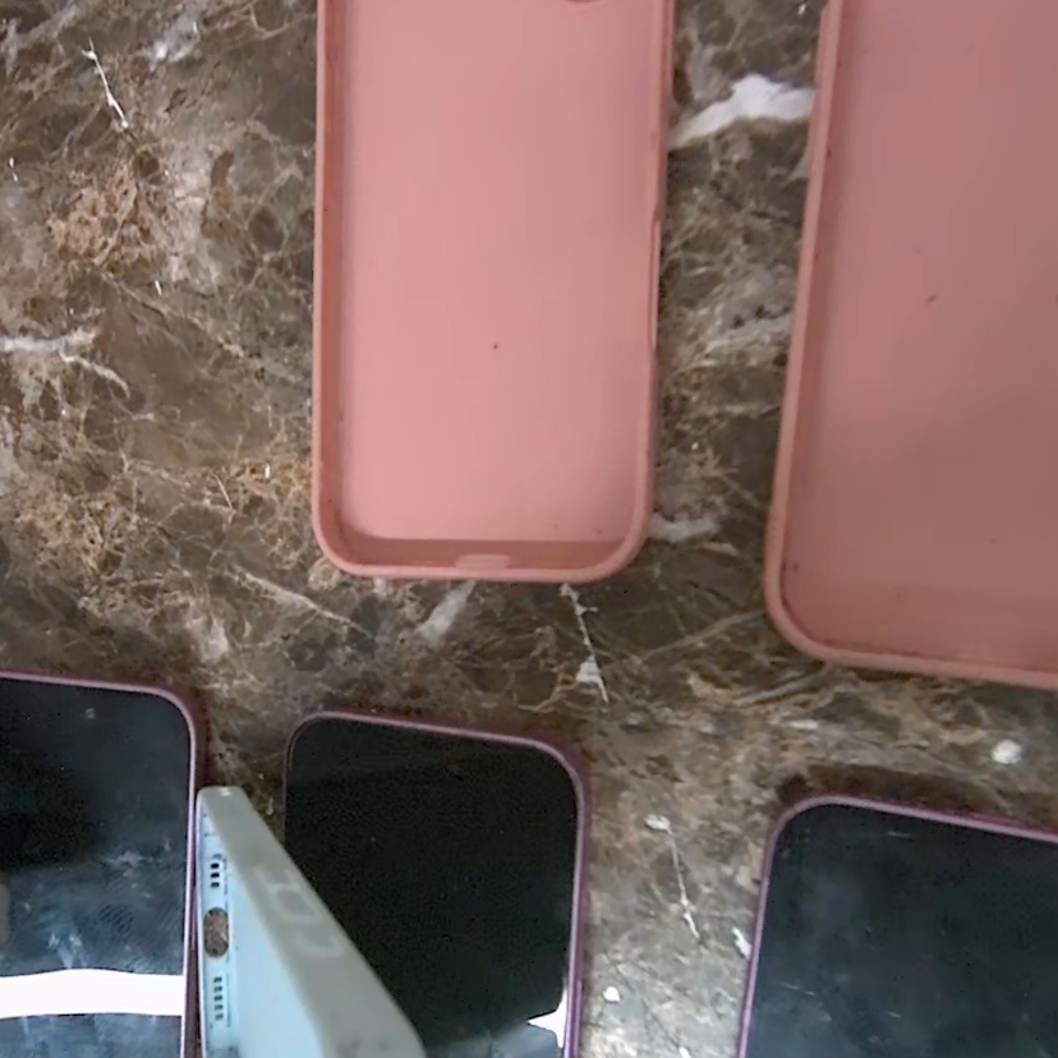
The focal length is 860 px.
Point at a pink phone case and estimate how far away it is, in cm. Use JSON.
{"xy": [491, 73], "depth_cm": 17.8}
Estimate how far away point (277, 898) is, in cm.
12.9
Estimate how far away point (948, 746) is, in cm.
15.3
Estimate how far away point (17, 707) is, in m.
0.238
